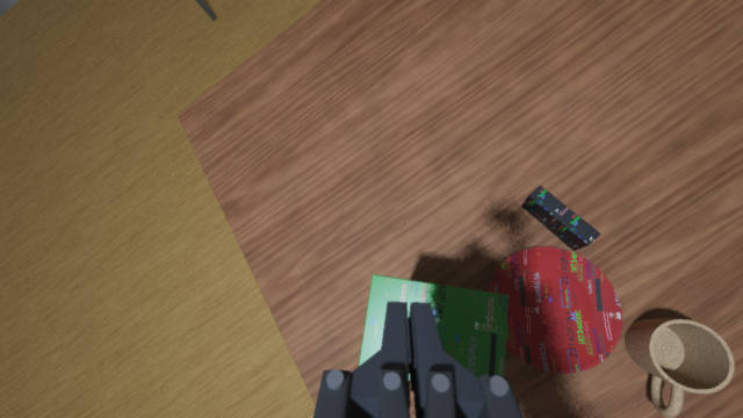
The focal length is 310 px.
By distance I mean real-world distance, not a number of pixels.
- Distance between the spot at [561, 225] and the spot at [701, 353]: 197 mm
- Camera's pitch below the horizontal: 69°
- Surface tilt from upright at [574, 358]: 69°
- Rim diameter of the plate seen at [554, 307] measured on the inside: 155 mm
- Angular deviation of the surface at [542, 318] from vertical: 90°
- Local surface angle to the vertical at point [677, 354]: 89°
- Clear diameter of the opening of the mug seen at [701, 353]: 64 mm
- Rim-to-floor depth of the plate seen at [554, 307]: 10 mm
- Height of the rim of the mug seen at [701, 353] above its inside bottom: 60 mm
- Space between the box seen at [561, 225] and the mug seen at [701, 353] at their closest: 104 mm
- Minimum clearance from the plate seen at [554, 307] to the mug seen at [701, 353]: 9 mm
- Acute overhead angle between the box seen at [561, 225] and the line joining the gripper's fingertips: 48°
